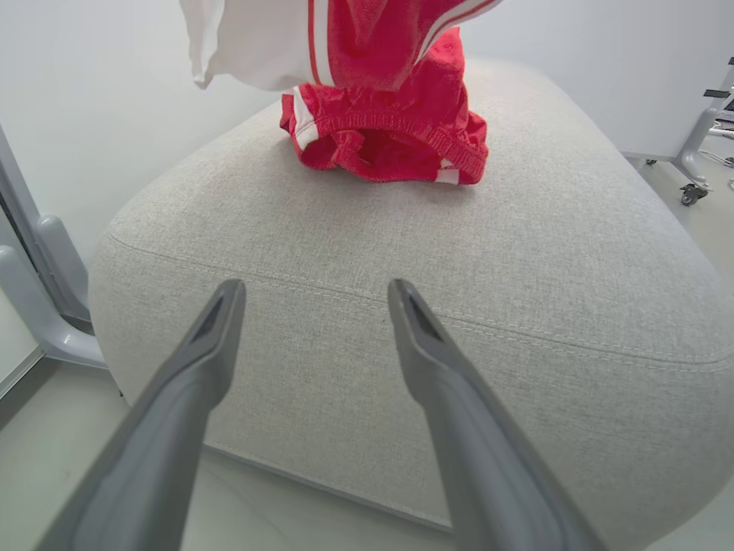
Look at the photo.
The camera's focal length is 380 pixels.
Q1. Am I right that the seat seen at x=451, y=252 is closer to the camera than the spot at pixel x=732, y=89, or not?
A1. Yes.

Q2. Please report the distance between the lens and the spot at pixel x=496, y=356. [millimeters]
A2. The camera is separated from the spot at pixel x=496, y=356 by 245 millimeters.

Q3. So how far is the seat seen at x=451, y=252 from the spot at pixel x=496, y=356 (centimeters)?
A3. Straight-line distance, the seat seen at x=451, y=252 to the spot at pixel x=496, y=356: 7.5 centimeters.

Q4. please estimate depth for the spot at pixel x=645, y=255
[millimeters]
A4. The spot at pixel x=645, y=255 lies at roughly 283 millimeters from the camera.

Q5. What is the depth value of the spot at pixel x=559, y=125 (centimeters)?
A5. The spot at pixel x=559, y=125 appears at a camera distance of 48.2 centimeters.

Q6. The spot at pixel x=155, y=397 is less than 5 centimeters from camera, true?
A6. No.

